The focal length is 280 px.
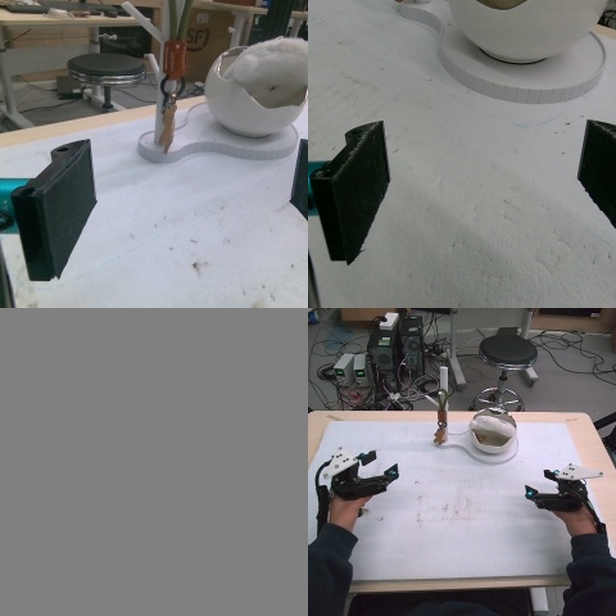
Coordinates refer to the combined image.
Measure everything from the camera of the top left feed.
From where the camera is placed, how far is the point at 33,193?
2.74 inches

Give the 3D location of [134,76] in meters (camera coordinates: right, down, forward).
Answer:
(-0.076, -0.303, 1.094)

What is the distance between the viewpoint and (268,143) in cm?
36.8

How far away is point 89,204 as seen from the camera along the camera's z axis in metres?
0.098

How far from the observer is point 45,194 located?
70mm

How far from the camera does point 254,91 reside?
0.334 meters

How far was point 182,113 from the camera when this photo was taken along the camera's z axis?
0.432m

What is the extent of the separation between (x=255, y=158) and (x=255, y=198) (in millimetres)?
80

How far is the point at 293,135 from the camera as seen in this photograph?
1.300 feet

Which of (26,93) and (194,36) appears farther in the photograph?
(194,36)

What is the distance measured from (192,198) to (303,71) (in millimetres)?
206

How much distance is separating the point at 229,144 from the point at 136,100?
1832 mm

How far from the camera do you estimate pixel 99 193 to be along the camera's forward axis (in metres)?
0.278

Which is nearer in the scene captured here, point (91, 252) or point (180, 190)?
point (91, 252)

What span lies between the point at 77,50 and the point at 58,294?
5.962 feet

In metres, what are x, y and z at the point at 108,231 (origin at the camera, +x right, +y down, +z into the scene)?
(-0.038, 0.065, 0.237)

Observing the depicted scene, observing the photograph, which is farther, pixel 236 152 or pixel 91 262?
pixel 236 152
